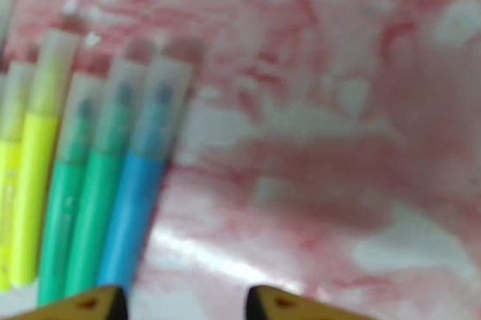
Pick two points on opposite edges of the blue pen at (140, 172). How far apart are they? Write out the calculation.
Actual size ~ 1.5 cm
Edges: (123, 168), (162, 178)
Apparent size = sqrt((162 - 123)**2 + (178 - 168)**2) = 40 px
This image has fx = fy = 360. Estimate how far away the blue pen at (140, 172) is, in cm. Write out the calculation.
Depth = focal length * actual size / apparent size = 360 * 1.5 / 40 = 13.5 cm
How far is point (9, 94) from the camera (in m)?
0.146
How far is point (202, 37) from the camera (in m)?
0.129
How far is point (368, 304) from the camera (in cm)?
12.1
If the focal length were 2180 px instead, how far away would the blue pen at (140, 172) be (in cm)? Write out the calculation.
Depth = focal length * actual size / apparent size = 2180 * 1.5 / 40 = 81.8 cm
